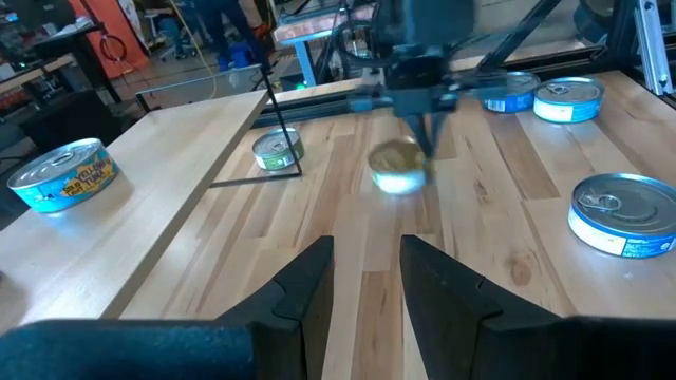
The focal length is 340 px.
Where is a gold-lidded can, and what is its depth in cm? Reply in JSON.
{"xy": [405, 165], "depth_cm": 43.8}
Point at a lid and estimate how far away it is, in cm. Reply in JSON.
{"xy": [564, 90], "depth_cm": 49.7}
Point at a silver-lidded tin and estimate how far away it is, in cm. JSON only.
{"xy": [623, 205], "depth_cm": 31.3}
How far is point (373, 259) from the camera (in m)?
0.38
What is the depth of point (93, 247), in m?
0.26
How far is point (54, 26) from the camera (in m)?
3.37
